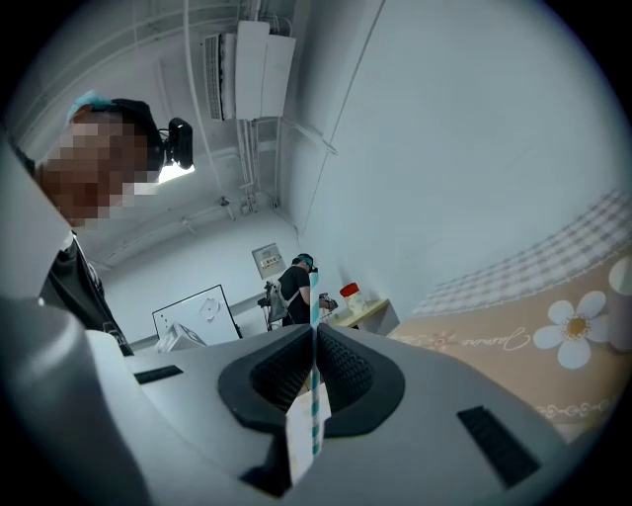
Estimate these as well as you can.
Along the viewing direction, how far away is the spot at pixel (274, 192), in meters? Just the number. 2.696
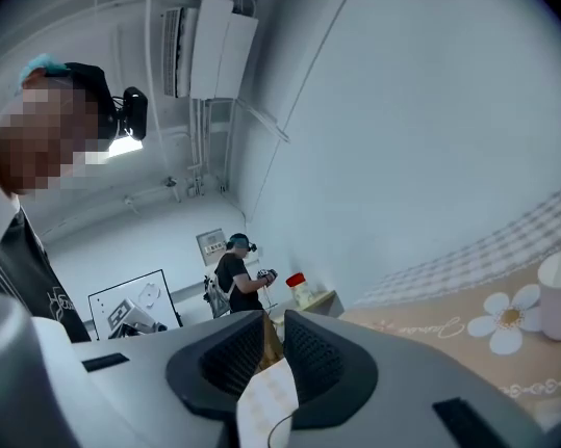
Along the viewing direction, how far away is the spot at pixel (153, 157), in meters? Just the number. 1.875
